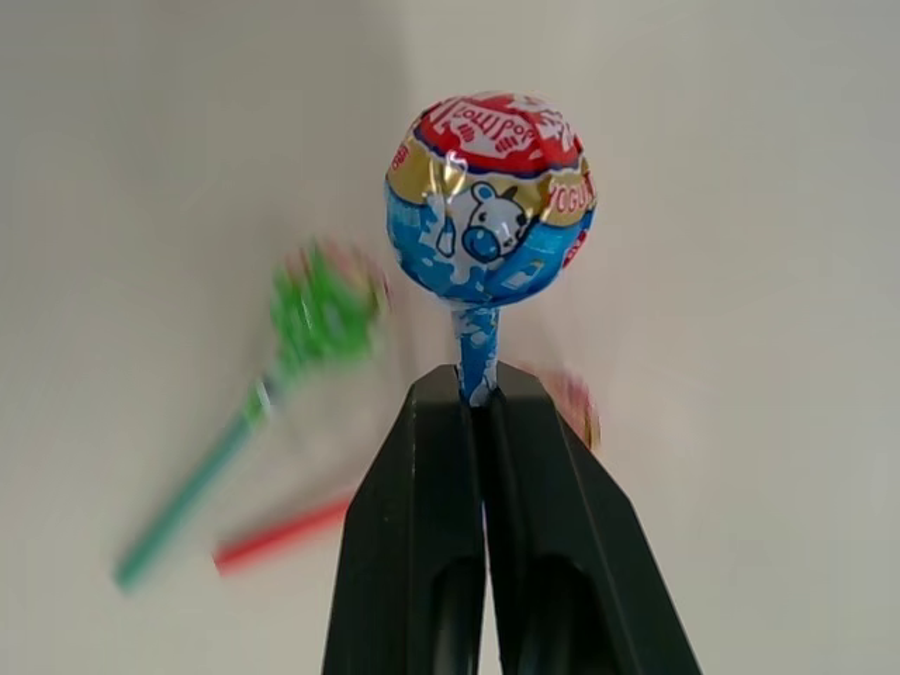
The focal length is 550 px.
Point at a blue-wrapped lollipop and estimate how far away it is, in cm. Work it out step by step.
Pixel: (491, 217)
Edges: (385, 177), (551, 280)
Size in pixels = √((551 − 385)² + (280 − 177)²) = 195 px
True size ≈ 2.7 cm
Distance = focal length × true size / size in pixels = 550 × 2.7 / 195 = 7.6 cm
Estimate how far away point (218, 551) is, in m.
0.134
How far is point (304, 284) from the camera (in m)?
0.132
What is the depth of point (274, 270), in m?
0.136
